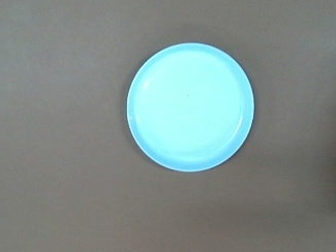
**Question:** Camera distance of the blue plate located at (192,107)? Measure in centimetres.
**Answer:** 60.9

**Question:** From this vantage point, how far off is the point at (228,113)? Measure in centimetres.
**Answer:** 60.8

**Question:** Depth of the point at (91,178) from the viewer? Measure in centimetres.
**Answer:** 62.0

